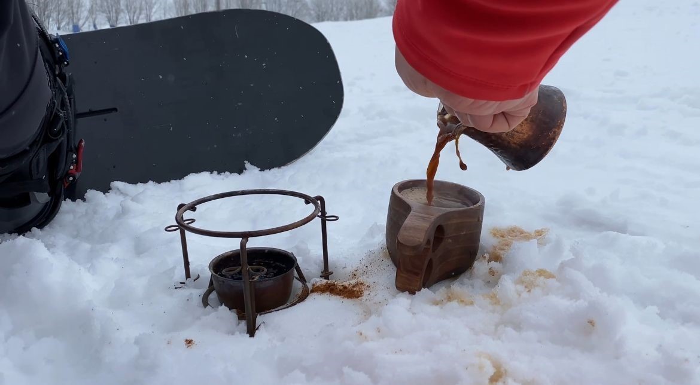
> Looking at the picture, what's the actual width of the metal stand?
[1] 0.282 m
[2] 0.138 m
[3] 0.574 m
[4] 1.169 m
[2] 0.138 m
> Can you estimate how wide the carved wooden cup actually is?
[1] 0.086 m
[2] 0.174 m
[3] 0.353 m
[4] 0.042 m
[1] 0.086 m
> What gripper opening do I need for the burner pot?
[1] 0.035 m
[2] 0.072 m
[2] 0.072 m
